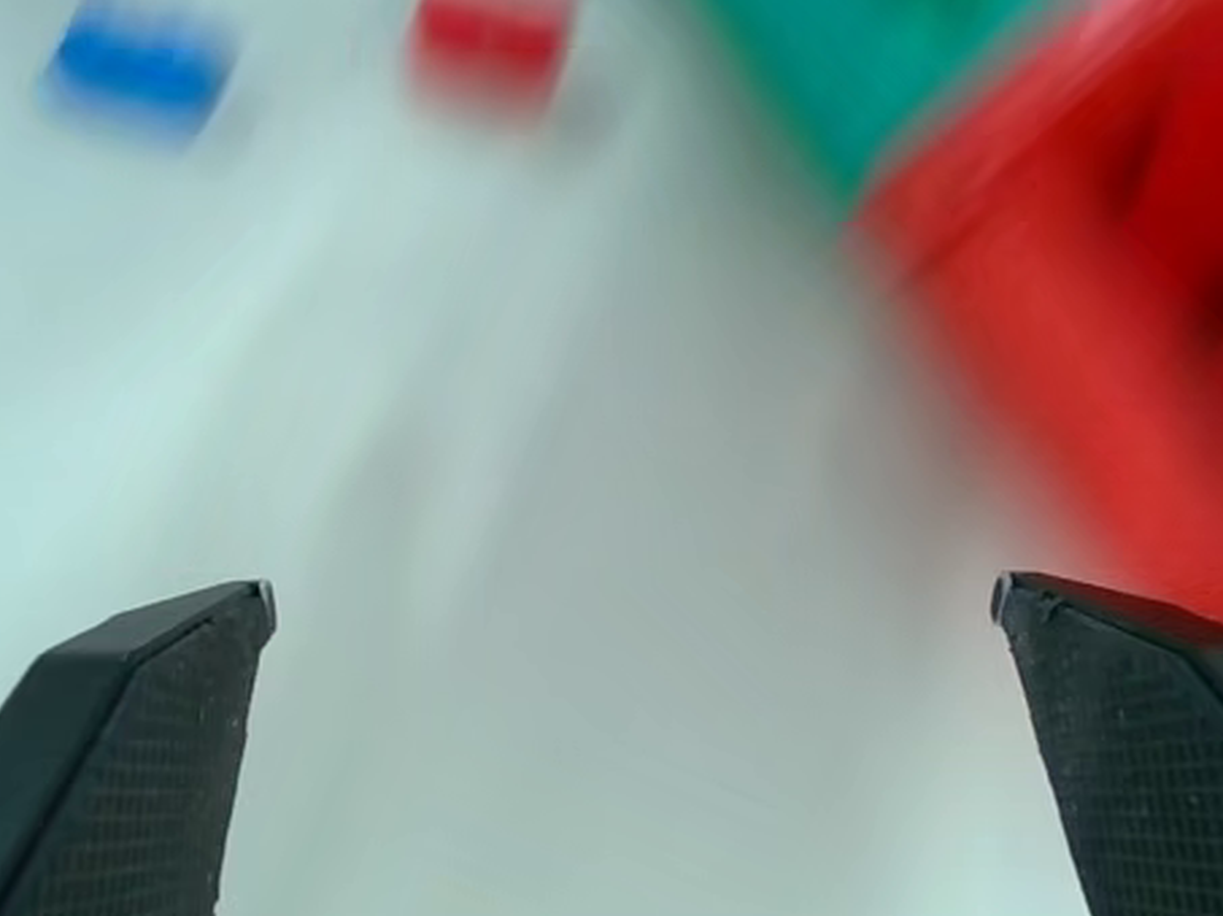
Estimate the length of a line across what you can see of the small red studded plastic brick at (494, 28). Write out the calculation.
Actual size ≈ 3.3 cm
Edges: (418, 16), (567, 41)
Size in pixels = sqrt((567 - 418)^2 + (41 - 16)^2) = 151 px
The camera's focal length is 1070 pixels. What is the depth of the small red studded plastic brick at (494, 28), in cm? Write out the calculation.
Distance = focal length * actual size / size in pixels = 1070 * 3.3 / 151 = 23.4 cm
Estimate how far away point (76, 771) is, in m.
0.06
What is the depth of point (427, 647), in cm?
17.4
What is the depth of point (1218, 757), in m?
0.07
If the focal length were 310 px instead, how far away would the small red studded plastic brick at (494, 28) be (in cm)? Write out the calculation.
Distance = focal length * actual size / size in pixels = 310 * 3.3 / 151 = 6.8 cm
